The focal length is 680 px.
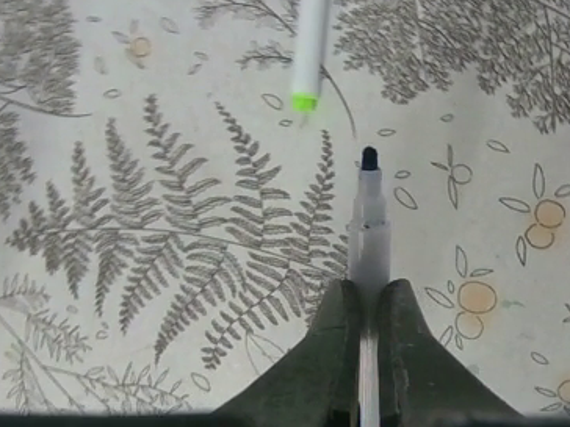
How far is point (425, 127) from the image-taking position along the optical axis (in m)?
0.23

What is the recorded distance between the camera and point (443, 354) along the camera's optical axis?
9.8cm

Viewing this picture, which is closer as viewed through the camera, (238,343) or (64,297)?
(238,343)

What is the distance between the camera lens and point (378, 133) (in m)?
0.23

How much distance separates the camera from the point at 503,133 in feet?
0.71

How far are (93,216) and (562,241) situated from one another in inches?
7.02

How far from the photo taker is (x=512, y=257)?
0.709 feet

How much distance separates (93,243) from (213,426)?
0.25m

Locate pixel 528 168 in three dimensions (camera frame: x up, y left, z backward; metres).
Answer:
(0.015, -0.079, -0.213)

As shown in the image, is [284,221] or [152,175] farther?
[152,175]

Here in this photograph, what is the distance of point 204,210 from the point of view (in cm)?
25.9

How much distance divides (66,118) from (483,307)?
17.7cm

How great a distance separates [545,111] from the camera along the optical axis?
21.0cm

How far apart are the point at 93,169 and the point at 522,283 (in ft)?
0.56

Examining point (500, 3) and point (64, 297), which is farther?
point (64, 297)

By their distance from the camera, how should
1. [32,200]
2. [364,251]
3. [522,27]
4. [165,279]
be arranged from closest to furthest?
[364,251] → [522,27] → [165,279] → [32,200]

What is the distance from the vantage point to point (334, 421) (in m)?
0.07

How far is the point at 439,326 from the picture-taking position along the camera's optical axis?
0.743 feet

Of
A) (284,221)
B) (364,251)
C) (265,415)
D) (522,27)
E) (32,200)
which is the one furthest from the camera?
(32,200)

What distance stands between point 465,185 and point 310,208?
56 mm

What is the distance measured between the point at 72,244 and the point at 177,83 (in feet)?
0.26

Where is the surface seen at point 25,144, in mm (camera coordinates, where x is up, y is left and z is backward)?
(28, 103, -289)

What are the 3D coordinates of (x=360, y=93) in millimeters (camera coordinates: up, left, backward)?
(42, -27, -234)
